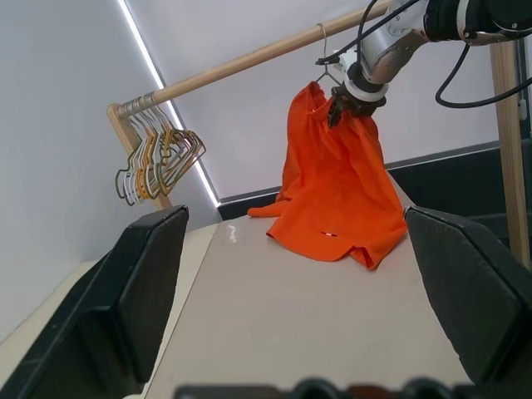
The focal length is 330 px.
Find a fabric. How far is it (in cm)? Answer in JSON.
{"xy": [337, 207], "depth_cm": 58.1}
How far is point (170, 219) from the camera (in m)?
0.09
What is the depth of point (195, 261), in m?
0.62
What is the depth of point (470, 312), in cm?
7.2
